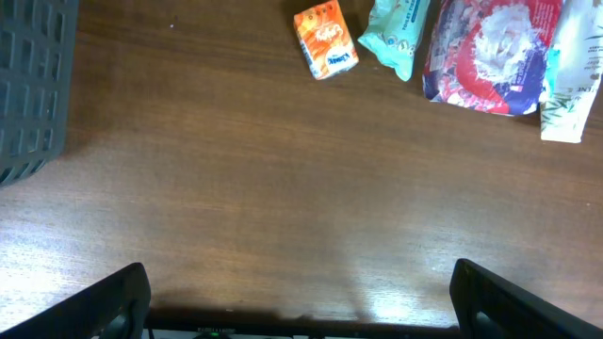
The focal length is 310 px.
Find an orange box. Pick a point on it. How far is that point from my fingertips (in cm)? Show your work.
Where the fingertips would meet: pixel (299, 278), depth: about 9.5 cm
Orange box: pixel (326, 40), depth: about 34.6 cm
Ahead = object depth - fingertip depth = 34.6 - 9.5 = 25.1 cm
Right of the fingertips: about 2.8 cm
Down from the fingertips: about -18.1 cm
Total distance = sqrt(ahead^2 + right^2 + down^2) = sqrt(25.1^2 + 2.8^2 + (-18.1)^2) = 31.1 cm
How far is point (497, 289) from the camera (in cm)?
7.5
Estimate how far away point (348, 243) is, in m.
0.409
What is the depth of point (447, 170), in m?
0.418
